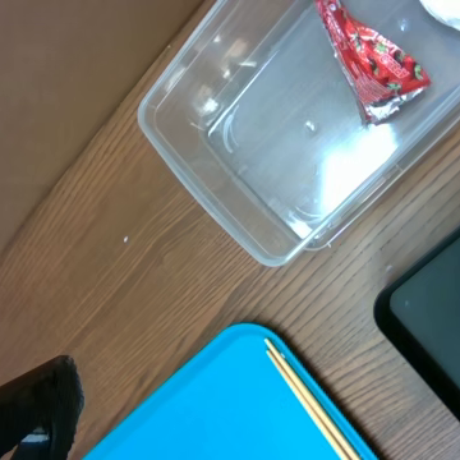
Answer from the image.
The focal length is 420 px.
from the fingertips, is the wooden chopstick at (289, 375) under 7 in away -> no
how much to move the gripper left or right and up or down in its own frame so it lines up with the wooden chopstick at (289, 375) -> right 0.5 in, down 9.3 in
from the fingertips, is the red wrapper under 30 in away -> yes
